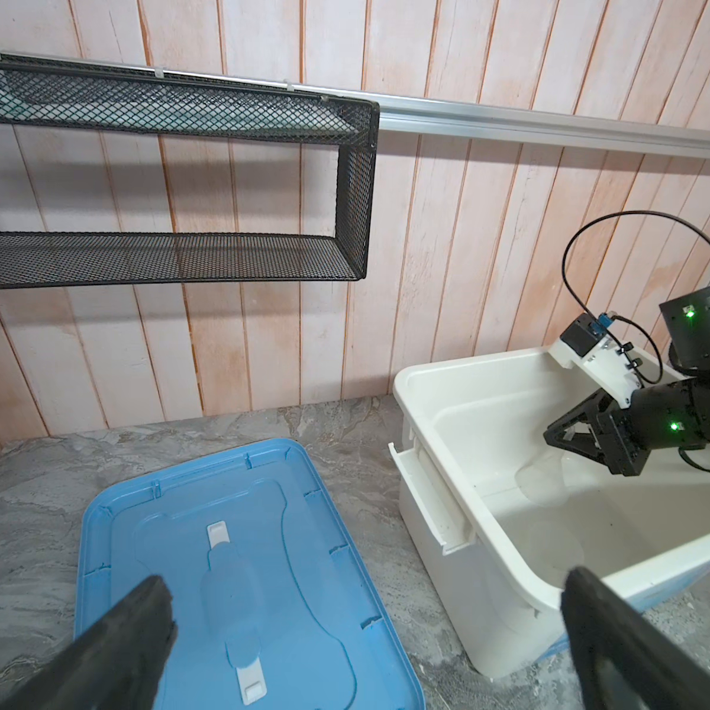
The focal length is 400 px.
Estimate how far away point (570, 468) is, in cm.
54.5
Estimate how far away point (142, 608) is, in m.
0.083
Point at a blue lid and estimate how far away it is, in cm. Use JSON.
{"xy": [229, 523], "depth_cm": 43.2}
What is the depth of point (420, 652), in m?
0.357
